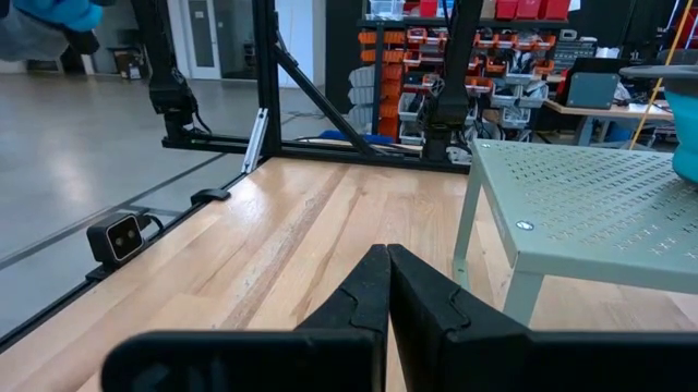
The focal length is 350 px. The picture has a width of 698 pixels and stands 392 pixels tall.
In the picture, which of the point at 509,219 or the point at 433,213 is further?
the point at 433,213

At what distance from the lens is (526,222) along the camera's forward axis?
0.205m

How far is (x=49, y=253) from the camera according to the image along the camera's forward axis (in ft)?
6.042

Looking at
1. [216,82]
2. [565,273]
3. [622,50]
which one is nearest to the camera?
[565,273]

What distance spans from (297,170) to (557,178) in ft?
1.726

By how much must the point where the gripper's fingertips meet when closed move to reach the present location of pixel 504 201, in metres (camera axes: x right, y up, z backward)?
(0.091, 0.016, -0.122)

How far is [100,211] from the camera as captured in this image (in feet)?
7.505

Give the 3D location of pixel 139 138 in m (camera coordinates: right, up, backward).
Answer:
(-2.267, 0.641, -3.759)

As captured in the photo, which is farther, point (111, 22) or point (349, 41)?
point (111, 22)

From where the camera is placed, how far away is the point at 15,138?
3.631 m

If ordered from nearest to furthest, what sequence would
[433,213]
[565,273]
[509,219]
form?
[565,273] < [509,219] < [433,213]

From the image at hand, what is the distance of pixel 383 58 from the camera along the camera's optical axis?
2.682 meters

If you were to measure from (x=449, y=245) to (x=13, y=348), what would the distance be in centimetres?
45.9

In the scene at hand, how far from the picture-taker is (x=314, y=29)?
4.796 meters

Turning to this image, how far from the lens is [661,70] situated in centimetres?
23.8

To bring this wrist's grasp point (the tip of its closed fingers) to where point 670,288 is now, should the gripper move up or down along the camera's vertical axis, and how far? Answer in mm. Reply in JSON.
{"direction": "down", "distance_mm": 25}

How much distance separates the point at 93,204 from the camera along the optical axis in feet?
7.825

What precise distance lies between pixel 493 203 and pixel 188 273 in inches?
13.19

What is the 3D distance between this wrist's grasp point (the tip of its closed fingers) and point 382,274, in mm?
28

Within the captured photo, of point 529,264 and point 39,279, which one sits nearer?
point 529,264

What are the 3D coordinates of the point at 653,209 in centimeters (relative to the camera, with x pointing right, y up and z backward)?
(19.3, -0.7, -22.1)

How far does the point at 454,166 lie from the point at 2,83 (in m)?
6.738

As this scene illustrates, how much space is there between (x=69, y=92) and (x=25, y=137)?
6.453 feet

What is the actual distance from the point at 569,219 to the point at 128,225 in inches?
17.65

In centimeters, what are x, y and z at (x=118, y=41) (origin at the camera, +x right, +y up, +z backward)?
(-339.3, 229.4, -510.6)

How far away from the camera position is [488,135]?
2.346m

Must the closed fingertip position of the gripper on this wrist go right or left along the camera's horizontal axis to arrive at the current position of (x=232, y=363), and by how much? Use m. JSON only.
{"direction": "left", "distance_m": 0.022}
